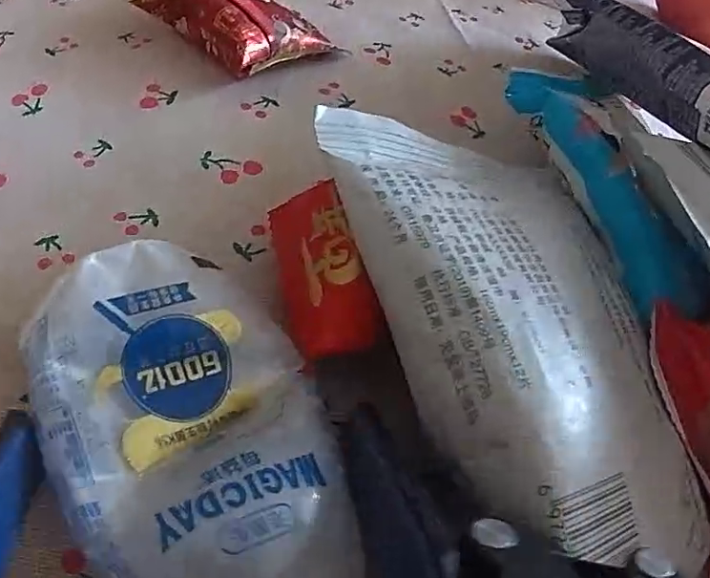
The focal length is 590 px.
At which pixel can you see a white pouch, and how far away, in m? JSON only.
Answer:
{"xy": [506, 316], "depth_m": 0.111}

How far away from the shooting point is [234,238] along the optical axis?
155 mm

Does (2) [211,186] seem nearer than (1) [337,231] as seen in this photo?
No

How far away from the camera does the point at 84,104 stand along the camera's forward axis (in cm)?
17.5

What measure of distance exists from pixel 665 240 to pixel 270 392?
12.0cm

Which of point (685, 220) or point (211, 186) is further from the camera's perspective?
point (211, 186)

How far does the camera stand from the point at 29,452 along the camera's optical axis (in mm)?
94

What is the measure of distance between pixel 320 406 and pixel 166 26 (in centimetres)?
17.5

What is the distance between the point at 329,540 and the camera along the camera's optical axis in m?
0.095

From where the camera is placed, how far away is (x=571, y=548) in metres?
0.089

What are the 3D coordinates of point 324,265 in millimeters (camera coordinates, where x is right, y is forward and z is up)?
(-7, 131, 5)

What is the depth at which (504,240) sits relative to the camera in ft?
0.416

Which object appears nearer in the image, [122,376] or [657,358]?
[122,376]

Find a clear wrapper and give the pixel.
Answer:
[191, 412]

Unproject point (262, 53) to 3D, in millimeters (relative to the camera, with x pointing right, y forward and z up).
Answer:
(-29, 188, 81)

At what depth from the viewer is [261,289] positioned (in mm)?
147

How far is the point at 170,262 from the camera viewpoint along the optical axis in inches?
4.63

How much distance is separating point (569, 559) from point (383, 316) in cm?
6.3

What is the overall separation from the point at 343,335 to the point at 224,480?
0.042 m
